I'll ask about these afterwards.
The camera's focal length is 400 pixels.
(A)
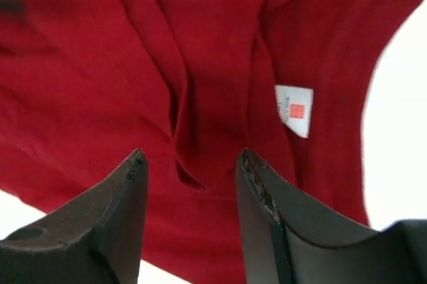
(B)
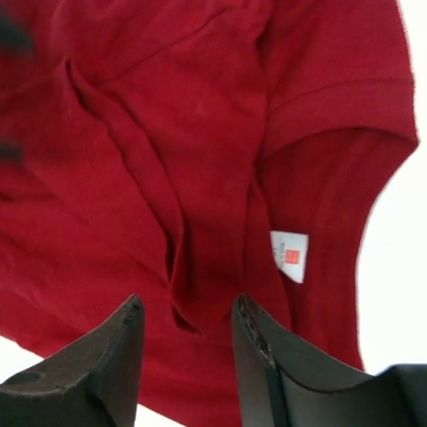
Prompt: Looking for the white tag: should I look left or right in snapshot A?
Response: right

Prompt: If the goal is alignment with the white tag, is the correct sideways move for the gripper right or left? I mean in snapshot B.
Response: right

